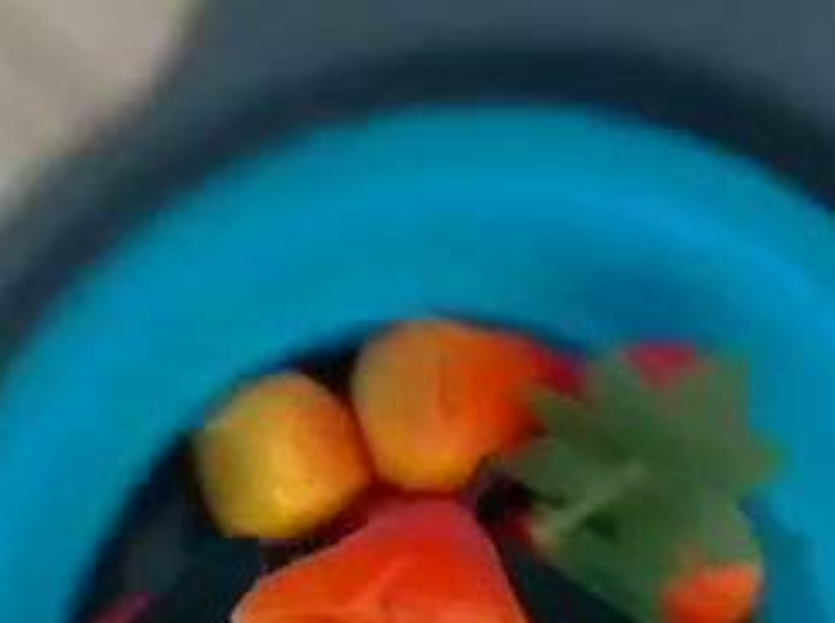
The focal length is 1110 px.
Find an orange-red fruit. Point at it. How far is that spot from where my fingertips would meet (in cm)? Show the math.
Where the fingertips would meet: at (367, 578), depth ≈ 10.9 cm
Orange-red fruit: at (444, 372), depth ≈ 17.8 cm
Forward = object depth − fingertip depth = 17.8 − 10.9 = 6.9 cm
Right of the fingertips ≈ 1.9 cm
Down from the fingertips ≈ -2.1 cm
Total distance = √(forward² + right² + down²) = √(6.9² + 1.9² + (-2.1)²) = 7.5 cm
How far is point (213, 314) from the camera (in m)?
0.163
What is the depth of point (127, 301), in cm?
14.4
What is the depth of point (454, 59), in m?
0.147
